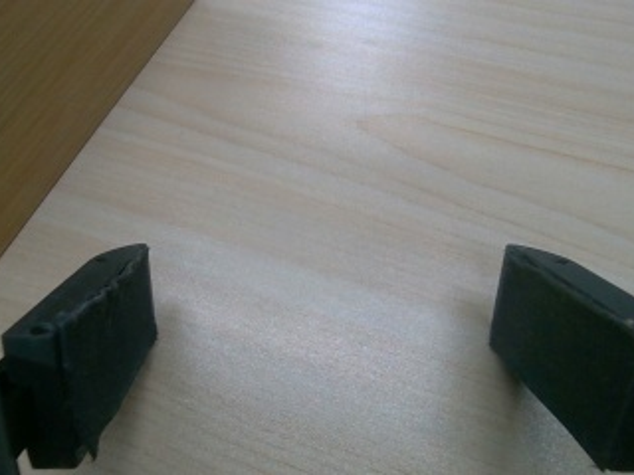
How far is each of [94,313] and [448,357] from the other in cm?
7.7

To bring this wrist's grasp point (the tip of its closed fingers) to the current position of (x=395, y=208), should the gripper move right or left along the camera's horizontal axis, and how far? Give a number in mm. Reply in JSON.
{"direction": "right", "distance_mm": 22}

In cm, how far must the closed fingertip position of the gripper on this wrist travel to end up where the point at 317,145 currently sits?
3.8

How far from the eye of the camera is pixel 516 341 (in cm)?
8.3

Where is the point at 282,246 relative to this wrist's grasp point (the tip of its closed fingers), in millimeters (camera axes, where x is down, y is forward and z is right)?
(-4, 1, -9)

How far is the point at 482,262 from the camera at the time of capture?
115 millimetres

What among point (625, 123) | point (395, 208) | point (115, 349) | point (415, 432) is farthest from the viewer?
point (625, 123)

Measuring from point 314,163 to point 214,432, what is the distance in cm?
7.6

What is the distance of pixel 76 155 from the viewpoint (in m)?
0.121

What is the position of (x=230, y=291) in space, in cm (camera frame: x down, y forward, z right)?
(1.4, 10.6, -2.2)

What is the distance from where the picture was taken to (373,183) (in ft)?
0.408

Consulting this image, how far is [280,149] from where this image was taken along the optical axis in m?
0.128

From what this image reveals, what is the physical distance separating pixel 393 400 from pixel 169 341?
5.3cm

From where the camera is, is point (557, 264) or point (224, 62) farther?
point (224, 62)

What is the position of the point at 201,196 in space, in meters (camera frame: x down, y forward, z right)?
(-0.011, 0.119, -0.033)

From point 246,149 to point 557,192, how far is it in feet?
0.297

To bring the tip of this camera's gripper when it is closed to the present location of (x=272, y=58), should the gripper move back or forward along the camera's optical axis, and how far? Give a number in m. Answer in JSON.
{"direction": "forward", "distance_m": 0.035}

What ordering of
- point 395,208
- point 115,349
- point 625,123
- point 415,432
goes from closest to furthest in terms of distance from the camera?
1. point 115,349
2. point 415,432
3. point 395,208
4. point 625,123

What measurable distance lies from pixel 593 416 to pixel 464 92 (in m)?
0.108

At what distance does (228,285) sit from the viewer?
0.107m

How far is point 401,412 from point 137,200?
8.7 centimetres

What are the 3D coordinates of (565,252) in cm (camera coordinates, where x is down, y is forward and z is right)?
(0.4, 11.9, 6.5)

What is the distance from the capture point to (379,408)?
9.6 centimetres

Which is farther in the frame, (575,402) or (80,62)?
(80,62)

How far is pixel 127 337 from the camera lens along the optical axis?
73 millimetres

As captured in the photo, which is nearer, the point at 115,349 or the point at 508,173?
the point at 115,349

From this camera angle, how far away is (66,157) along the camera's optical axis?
11.7 centimetres
